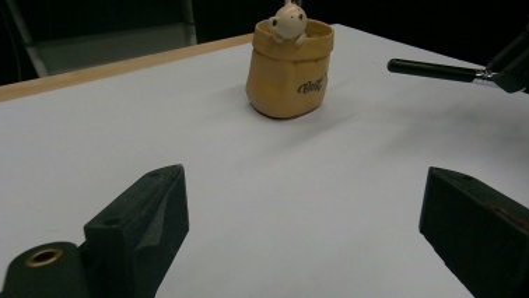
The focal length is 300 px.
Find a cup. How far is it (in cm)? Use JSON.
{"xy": [288, 69], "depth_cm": 27.2}
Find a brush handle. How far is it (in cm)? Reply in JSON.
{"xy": [433, 69], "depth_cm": 26.8}
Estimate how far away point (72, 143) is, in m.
0.258
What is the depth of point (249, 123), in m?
0.296
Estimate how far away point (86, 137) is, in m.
0.266
